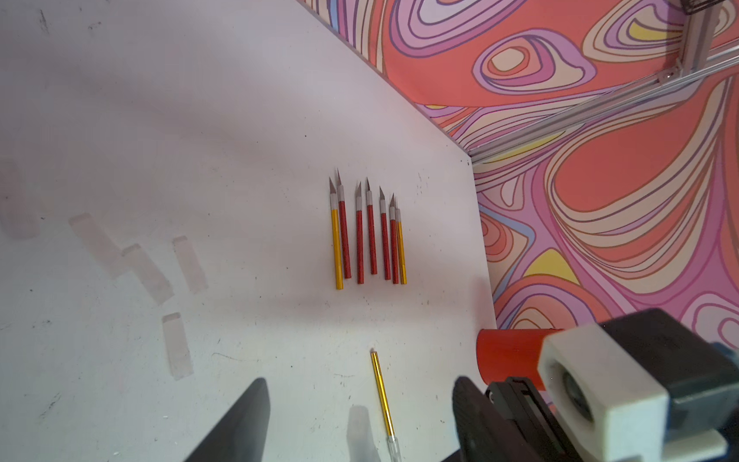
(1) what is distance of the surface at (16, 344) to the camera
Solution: The distance between the lens and the surface at (16, 344) is 6.2 in.
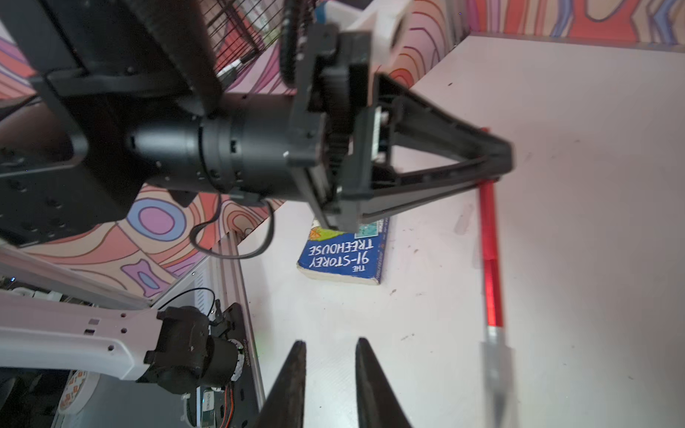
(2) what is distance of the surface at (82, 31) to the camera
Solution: The distance between the lens and the surface at (82, 31) is 3.8 in.
